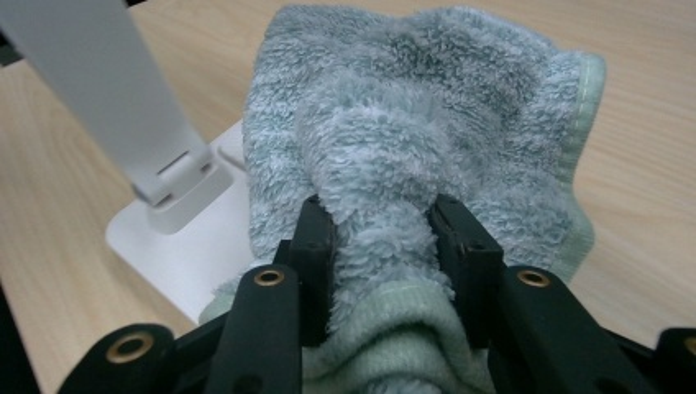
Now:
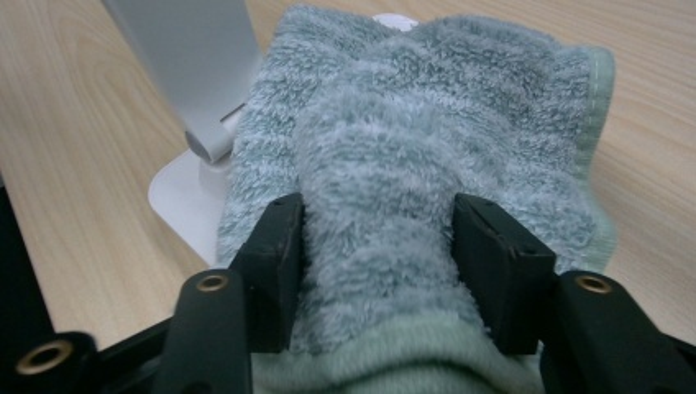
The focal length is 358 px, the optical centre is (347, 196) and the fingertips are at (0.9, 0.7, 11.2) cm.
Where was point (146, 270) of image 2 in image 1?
[105, 296]
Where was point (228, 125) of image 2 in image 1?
[165, 176]
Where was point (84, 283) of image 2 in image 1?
[53, 311]
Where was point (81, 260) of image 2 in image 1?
[50, 293]
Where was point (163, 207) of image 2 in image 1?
[119, 245]
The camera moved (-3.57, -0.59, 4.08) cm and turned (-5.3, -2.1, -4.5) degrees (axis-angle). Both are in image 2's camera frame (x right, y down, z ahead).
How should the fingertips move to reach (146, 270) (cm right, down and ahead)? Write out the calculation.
Match in image 1: (105, 296)
Lens distortion: small, but the parallax is too slight for a reliable depth
Depth ≈ 14.2 cm
Right of the camera = (x - centre x) × depth / focal length = (146 - 347) × 14.2 / 358 = -8.0 cm
Down from the camera = (y - centre y) × depth / focal length = (270 - 196) × 14.2 / 358 = 2.9 cm
Offset = (right, down, depth) - fingertips = (-8.0, 2.9, 14.2) - (0.9, 0.7, 11.2) = (-8.9, 2.2, 3.0) cm
Would the fingertips close on that exact spot? no
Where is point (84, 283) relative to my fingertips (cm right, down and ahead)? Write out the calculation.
Match in image 1: (53, 311)
Lens distortion: small
Corrected for the turn = (53, 311) rotated by (5.3, 2.1, 4.5) degrees = (74, 251)
Parallax in y = 251 - 283 = -32 px
Pixels from centre = 251 - 196 = 55 px
Depth = (focal length × move down - pixels from centre × move ahead) / parallax = (358 × (-0.59) - 55 × 4.08) / (-32) = (-211.22 - 224.4) / (-32) = -435.62 / (-32) = 13.6 cm
Right of the camera = (x - centre x) × depth / focal length = (84 - 347) × 13.6 / 358 = -10.0 cm
Down from the camera = (y - centre y) × depth / focal length = (283 - 196) × 13.6 / 358 = 3.3 cm
Offset = (right, down, depth) - fingertips = (-10.0, 3.3, 13.6) - (0.9, 0.7, 11.2) = (-10.9, 2.6, 2.4) cm
Would the fingertips close on that exact spot? no
